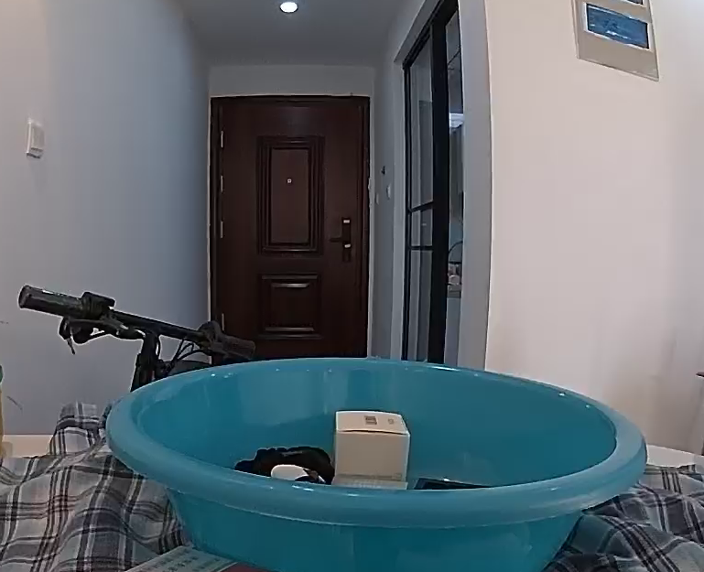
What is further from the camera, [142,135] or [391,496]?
[142,135]

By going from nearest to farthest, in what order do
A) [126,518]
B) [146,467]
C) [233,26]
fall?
1. [146,467]
2. [126,518]
3. [233,26]

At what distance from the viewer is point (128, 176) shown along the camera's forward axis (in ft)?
7.154

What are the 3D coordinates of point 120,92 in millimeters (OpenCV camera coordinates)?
(-867, -810, 2011)

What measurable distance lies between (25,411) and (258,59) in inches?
140.15

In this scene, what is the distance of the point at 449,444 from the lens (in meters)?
0.468

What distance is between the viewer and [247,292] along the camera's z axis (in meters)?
4.293

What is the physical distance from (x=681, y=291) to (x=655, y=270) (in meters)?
0.134

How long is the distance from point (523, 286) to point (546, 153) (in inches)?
16.95

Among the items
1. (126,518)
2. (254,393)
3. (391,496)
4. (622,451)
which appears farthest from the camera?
(254,393)

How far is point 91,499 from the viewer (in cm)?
34.1

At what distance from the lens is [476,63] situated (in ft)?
5.739

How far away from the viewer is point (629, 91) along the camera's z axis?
167.2cm

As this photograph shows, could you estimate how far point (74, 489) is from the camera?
364mm

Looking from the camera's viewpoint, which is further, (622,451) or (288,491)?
(622,451)

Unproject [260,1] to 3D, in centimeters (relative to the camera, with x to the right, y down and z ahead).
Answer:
(-47.9, -173.4, 303.4)

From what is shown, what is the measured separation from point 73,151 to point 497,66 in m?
1.312

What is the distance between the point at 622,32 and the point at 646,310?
3.166 feet

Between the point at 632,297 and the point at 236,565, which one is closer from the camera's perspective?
the point at 236,565

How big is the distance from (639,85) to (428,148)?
1212mm

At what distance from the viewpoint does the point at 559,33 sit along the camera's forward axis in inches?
64.70

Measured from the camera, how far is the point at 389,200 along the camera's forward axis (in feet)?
12.333

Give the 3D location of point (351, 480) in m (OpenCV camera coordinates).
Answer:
(0.000, 0.147, 0.412)
